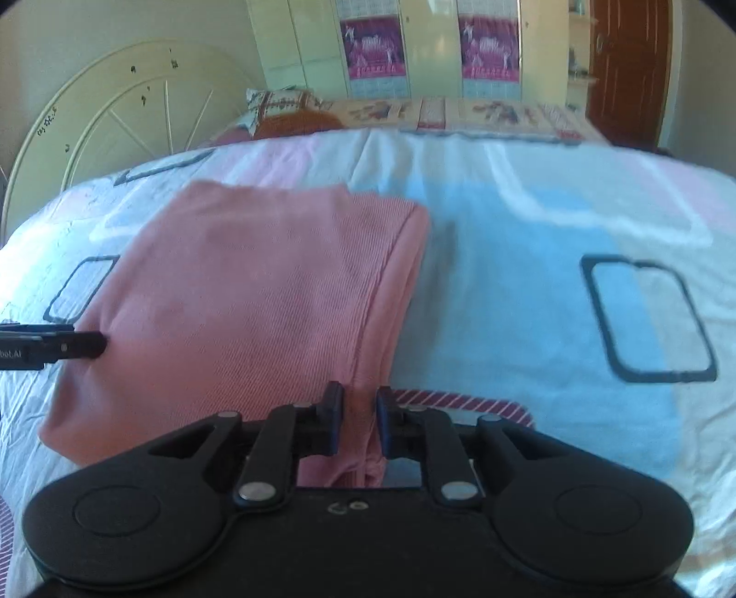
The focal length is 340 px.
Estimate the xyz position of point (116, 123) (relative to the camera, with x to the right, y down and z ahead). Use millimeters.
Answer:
(-966, -752, 933)

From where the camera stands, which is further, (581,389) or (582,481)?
(581,389)

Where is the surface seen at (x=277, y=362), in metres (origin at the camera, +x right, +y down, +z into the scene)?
(-0.041, 0.022, 0.160)

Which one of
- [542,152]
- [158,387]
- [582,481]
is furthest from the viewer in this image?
[542,152]

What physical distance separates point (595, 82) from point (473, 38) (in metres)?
1.136

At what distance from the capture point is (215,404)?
0.149 m

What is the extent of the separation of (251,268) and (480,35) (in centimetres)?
231.9

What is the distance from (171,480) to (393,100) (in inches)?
74.25

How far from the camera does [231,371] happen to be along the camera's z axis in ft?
0.519

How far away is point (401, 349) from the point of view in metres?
0.198

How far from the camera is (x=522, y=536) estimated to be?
0.139 feet

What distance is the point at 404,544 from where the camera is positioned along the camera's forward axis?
45mm

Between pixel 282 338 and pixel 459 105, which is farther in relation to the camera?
pixel 459 105

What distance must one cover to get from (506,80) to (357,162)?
2136 millimetres

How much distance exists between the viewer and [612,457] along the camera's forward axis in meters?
0.130

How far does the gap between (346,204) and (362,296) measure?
9.4 centimetres

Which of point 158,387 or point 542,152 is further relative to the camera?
point 542,152

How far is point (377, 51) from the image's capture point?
5.720ft

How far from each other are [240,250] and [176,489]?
0.612ft

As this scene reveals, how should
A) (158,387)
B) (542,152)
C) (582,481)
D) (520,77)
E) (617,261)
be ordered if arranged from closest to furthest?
(582,481), (158,387), (617,261), (542,152), (520,77)

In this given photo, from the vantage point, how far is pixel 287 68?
1894 mm

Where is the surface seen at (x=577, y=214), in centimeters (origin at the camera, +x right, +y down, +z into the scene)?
(19.6, -9.1, 25.8)

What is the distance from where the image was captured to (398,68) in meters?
1.810
